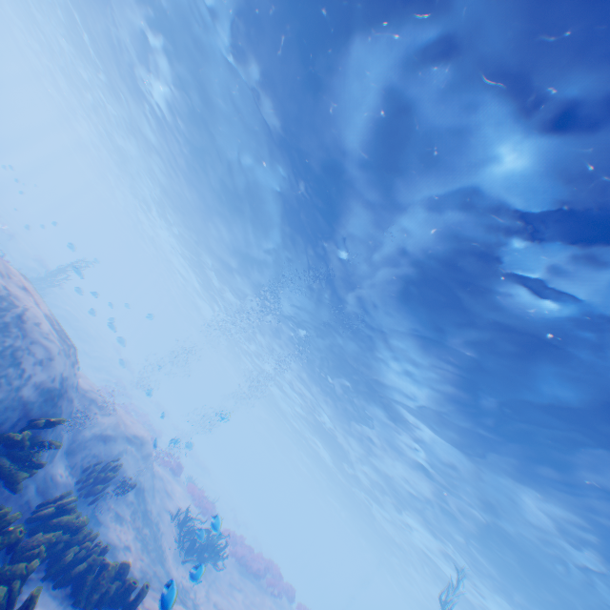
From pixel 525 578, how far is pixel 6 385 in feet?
80.6

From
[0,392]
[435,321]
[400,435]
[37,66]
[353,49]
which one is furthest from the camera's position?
[37,66]

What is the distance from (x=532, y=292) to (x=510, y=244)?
1.44m

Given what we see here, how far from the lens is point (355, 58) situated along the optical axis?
8266mm

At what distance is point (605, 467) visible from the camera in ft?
30.3

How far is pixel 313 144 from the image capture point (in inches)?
440

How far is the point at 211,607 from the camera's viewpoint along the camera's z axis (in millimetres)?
10164

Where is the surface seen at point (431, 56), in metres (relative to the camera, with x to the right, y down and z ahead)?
(2.87, -5.64, 6.93)

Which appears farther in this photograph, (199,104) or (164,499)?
(199,104)

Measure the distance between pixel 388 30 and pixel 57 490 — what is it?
42.6 ft

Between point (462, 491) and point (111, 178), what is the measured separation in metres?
57.3

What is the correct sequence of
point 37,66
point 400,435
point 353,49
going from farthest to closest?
point 37,66 > point 400,435 > point 353,49

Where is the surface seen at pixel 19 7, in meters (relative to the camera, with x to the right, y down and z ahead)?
(-30.89, -32.23, 33.00)

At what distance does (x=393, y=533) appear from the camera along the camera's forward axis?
33.5 m

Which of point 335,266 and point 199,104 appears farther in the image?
point 199,104

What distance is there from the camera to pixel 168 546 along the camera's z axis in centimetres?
1087

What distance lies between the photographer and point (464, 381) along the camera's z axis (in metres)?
11.9

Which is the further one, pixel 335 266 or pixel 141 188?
pixel 141 188

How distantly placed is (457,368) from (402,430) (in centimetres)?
818

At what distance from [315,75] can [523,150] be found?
654 centimetres

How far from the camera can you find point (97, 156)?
152ft

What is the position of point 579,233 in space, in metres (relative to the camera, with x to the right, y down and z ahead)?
(5.97, -1.54, 6.62)

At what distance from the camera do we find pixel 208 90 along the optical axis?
14.4 metres
